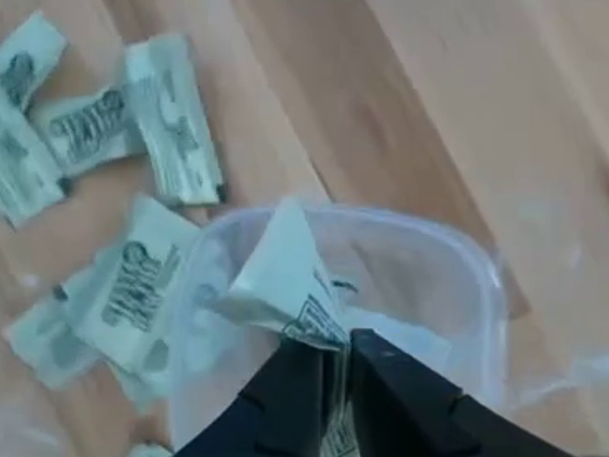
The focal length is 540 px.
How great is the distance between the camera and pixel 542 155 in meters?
0.183

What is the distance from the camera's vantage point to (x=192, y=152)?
0.197 metres

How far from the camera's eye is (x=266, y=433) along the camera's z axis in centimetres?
6.3

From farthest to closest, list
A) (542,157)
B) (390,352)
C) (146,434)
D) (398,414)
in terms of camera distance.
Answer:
1. (146,434)
2. (542,157)
3. (390,352)
4. (398,414)

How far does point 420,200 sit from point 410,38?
57 millimetres

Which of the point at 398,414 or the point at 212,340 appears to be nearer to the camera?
the point at 398,414

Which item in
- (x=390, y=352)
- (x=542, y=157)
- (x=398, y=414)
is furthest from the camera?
(x=542, y=157)

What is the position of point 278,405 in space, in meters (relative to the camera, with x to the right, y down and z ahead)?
(-0.004, 0.024, 0.071)

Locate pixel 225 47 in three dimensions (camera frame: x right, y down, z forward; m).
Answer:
(-0.030, -0.068, 0.203)

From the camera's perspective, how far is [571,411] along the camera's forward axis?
180 mm

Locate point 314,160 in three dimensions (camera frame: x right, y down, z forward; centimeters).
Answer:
(0.4, -2.4, 19.6)

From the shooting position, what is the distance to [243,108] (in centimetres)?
20.1

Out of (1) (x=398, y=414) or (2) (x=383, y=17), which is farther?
(2) (x=383, y=17)

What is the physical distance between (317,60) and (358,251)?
0.071m

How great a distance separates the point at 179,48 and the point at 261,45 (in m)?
0.030

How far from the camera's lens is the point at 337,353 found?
101mm

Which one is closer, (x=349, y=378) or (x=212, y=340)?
(x=349, y=378)

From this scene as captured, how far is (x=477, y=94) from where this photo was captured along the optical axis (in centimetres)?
18.7

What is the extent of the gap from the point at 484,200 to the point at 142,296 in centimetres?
12.7

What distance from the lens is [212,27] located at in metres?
0.204

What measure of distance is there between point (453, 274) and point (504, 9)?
0.301 ft

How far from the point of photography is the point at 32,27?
0.212m

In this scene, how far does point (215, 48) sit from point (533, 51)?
4.42 inches
